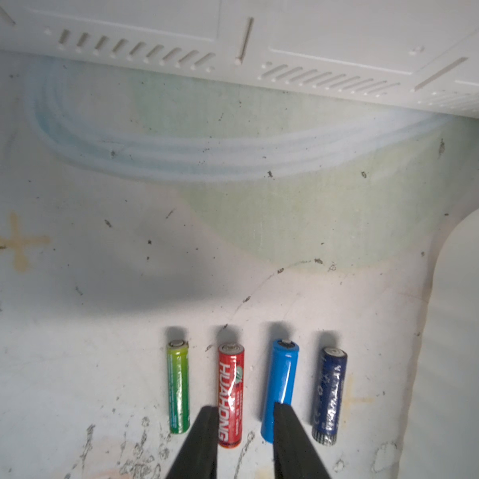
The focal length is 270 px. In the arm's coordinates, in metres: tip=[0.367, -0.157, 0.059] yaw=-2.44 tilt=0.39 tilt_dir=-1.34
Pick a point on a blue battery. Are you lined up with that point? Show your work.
Blue battery: at (280, 381)
Where the gripper would land: (233, 355)
Error right in the image ≈ 0.024 m
Error up in the image ≈ -0.015 m
Image right, in the arm's axes = (cos(yaw), sin(yaw)) = (cos(-2.44), sin(-2.44)) = (-0.764, -0.645)
Image up, in the arm's axes = (-sin(yaw), cos(yaw)) = (0.645, -0.764)
Move = error right × image right + error up × image up = 0.024 × (-0.764, -0.645) + (-0.015) × (0.645, -0.764) = (-0.028, -0.004) m
New position = tip + move = (0.367, -0.157) + (-0.028, -0.004) = (0.339, -0.161) m
Length of the move = √((-0.028)² + (-0.004)²) = 0.028 m
Lined up (within 0.02 m)? 0.028 ≥ 0.02, so no
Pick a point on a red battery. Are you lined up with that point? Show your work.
Red battery: at (231, 389)
Where the gripper would land: (233, 355)
Error right in the image ≈ -0.001 m
Error up in the image ≈ -0.015 m
Image right, in the arm's axes = (cos(yaw), sin(yaw)) = (cos(-2.44), sin(-2.44)) = (-0.764, -0.645)
Image up, in the arm's axes = (-sin(yaw), cos(yaw)) = (0.645, -0.764)
Move = error right × image right + error up × image up = -0.001 × (-0.764, -0.645) + (-0.015) × (0.645, -0.764) = (-0.009, 0.012) m
New position = tip + move = (0.367, -0.157) + (-0.009, 0.012) = (0.358, -0.145) m
Length of the move = √((-0.009)² + 0.012²) = 0.015 m
Lined up (within 0.02 m)? 0.015 < 0.02, so yes
